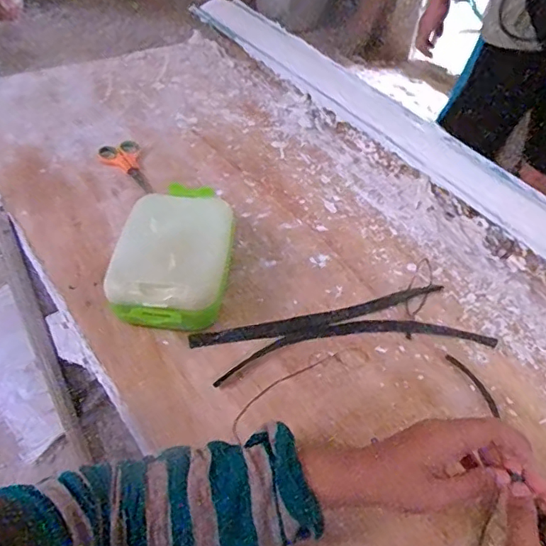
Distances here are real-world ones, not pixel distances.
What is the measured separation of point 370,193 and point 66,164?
16.66 inches

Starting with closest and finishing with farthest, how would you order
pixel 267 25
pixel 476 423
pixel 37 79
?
pixel 476 423 < pixel 37 79 < pixel 267 25

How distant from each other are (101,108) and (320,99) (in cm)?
34.3

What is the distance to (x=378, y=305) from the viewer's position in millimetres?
602

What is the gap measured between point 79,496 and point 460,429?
282 millimetres

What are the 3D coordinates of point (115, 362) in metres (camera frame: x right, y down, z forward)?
(-0.158, 0.090, 0.528)

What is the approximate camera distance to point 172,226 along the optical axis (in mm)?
563

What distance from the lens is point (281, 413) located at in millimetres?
499

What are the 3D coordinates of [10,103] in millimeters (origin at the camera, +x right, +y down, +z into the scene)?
(-401, -259, 806)

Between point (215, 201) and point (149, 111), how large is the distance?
306 millimetres

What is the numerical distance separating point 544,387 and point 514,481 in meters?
0.199

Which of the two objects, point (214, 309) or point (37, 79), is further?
point (37, 79)

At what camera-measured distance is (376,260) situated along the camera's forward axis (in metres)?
0.653

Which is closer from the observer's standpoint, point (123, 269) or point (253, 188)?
point (123, 269)

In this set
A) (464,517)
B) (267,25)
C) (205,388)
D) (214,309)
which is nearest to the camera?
(464,517)

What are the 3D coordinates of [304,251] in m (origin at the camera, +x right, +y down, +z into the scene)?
(0.039, -0.027, 0.655)

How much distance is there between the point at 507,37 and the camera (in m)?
1.109

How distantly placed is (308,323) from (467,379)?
176mm

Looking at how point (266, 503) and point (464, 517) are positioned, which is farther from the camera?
point (464, 517)

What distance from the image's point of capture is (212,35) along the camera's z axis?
101.4cm

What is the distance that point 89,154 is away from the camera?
28.96 inches

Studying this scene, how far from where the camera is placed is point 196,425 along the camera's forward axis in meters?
0.482

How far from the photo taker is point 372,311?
596 mm
